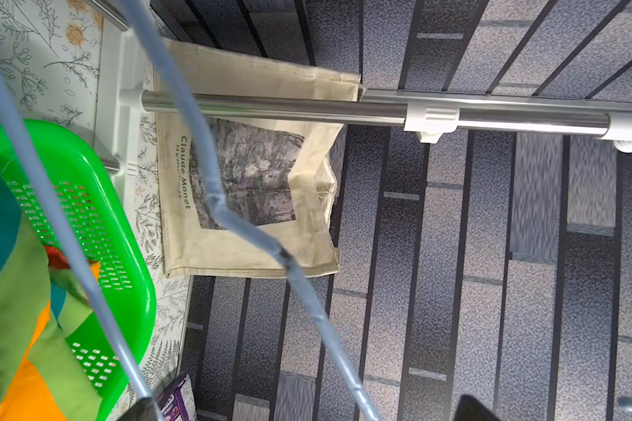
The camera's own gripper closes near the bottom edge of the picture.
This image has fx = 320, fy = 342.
1. tool tip to the green perforated plastic basket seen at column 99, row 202, distance please
Report lengths in millimeters. Number only.
285
